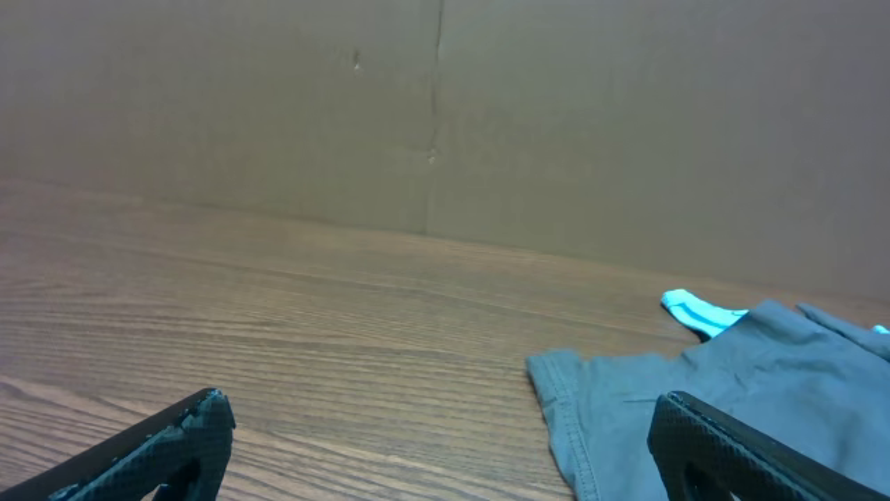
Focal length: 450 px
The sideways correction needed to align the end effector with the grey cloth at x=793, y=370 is 289 millimeters to the right.
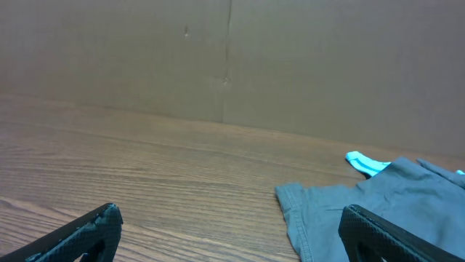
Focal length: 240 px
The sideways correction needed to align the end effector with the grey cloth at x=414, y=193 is 289 millimeters to the right.
